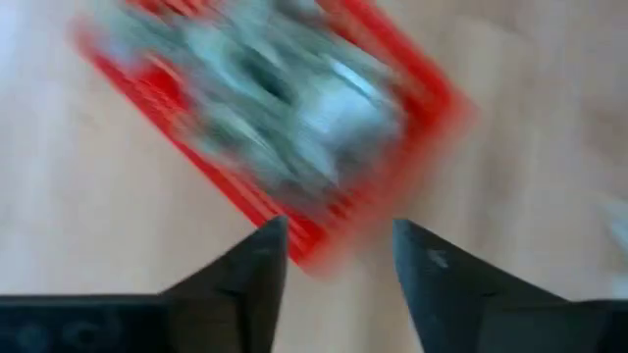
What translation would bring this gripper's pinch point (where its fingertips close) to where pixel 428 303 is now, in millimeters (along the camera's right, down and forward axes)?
(20, 14, -26)

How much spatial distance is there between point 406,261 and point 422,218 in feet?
0.391

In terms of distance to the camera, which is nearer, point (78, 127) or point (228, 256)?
point (228, 256)

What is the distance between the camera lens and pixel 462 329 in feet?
0.223

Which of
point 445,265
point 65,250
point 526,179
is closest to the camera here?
point 445,265

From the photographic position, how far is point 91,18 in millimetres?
207

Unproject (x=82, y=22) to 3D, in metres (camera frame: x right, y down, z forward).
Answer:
(-0.154, -0.104, 0.207)

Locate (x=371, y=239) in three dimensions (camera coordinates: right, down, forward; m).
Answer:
(0.036, 0.039, 0.207)

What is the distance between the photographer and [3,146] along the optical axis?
0.646 feet

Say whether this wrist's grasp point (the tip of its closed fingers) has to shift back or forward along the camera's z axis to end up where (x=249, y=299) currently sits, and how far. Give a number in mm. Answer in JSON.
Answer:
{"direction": "back", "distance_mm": 43}

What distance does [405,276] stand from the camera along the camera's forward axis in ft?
0.326

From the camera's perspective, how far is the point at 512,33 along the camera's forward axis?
224mm

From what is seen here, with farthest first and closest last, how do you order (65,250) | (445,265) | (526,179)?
(526,179) → (65,250) → (445,265)

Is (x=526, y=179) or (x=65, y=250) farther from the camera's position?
(x=526, y=179)

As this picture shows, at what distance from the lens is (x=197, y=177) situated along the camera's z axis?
0.666 ft

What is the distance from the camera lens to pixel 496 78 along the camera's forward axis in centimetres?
22.0

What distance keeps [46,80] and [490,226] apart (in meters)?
0.305

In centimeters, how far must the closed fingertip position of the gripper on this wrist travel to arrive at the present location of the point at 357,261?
10.2

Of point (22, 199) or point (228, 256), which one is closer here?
point (228, 256)

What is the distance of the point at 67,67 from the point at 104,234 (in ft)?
0.366

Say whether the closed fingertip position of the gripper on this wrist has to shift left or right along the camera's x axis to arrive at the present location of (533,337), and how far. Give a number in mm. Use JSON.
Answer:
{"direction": "right", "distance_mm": 23}

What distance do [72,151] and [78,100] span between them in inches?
1.31

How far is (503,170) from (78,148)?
28.0cm

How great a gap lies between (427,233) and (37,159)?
0.769 ft

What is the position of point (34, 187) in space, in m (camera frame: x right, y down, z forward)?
(-0.176, 0.005, 0.196)

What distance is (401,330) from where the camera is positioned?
203 millimetres

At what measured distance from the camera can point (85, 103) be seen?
7.97 inches
